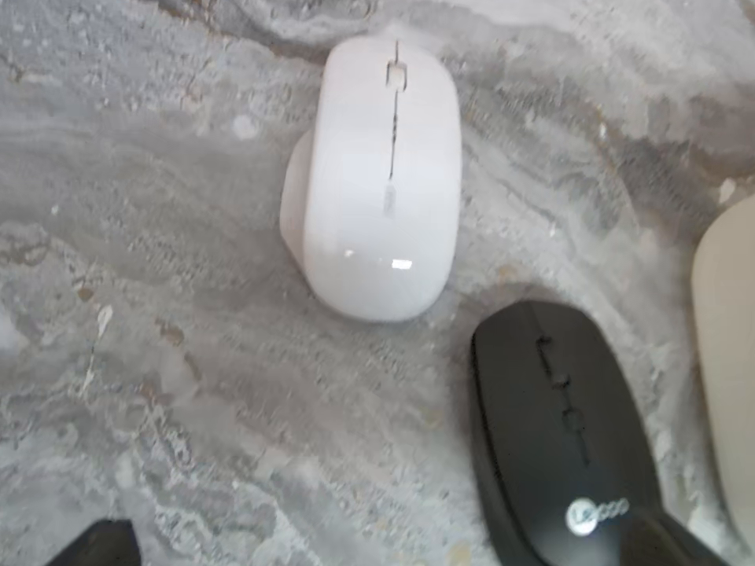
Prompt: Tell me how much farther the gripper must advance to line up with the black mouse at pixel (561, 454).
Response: 6.0 cm

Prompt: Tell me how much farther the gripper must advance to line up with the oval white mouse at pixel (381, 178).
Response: 11.2 cm

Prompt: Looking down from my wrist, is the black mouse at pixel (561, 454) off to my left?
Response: No

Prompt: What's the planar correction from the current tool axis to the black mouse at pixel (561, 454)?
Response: Right by 5.9 cm, down by 4.9 cm

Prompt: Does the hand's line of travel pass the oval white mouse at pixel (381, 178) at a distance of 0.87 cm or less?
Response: No

